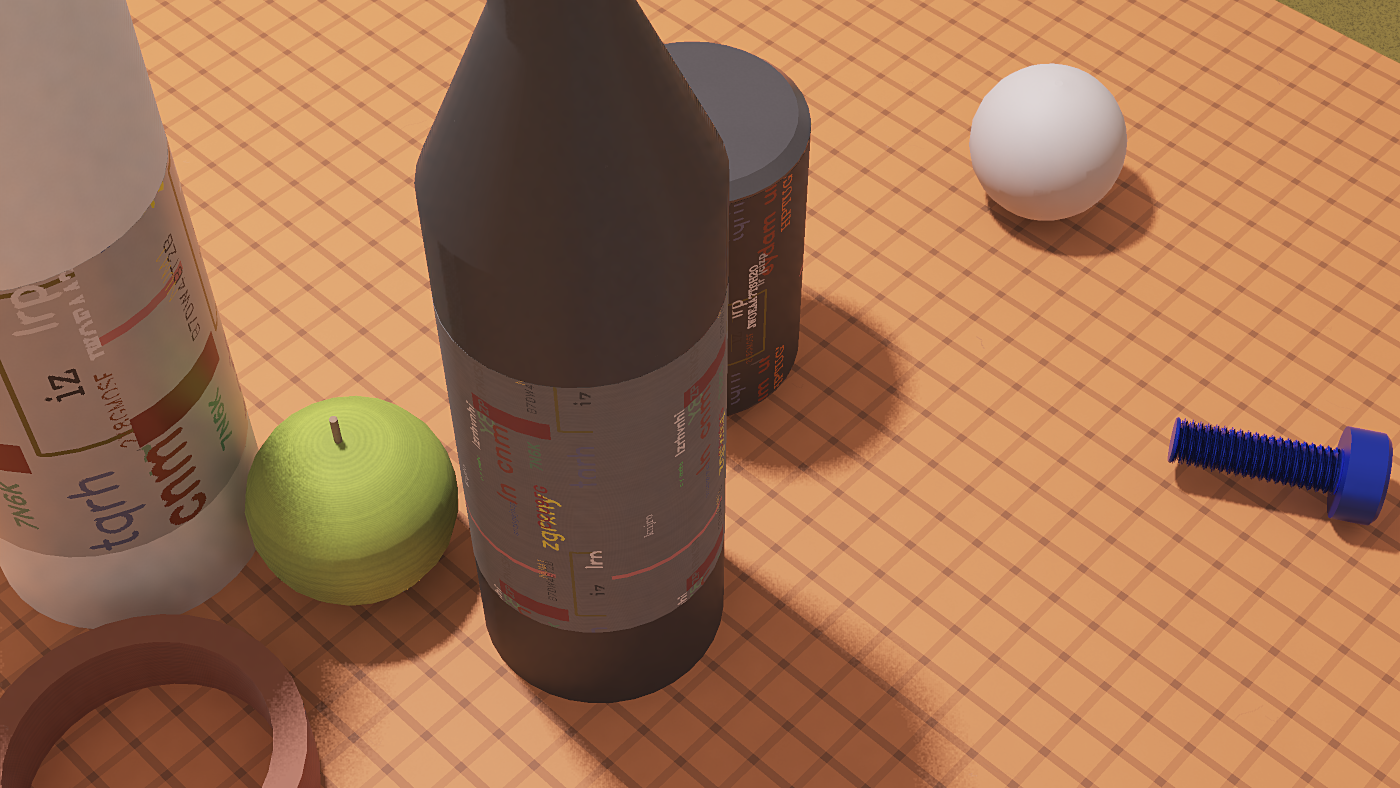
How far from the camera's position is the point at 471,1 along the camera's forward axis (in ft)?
2.59

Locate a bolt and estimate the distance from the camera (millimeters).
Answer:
(1296,463), 609 millimeters

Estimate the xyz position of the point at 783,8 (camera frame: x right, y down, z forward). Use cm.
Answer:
(3.5, -16.0, 78.6)

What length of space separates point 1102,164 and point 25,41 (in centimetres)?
38.2

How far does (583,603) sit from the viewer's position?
1.752 ft

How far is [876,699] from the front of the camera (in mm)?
577

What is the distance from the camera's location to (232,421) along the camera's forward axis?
22.63 inches

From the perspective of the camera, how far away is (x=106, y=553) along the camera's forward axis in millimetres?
563

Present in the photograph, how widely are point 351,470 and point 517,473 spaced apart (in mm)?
86

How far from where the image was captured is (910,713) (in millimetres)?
574

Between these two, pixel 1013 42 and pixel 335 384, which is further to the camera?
pixel 1013 42

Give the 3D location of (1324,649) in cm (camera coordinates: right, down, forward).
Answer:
(19.4, 7.9, 58.8)

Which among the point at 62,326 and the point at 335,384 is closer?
the point at 62,326

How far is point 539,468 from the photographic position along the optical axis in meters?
0.49

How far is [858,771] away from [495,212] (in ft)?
0.73

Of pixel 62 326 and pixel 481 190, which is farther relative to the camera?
pixel 62 326

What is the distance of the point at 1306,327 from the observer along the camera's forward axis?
67.3 cm

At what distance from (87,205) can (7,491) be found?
0.11m
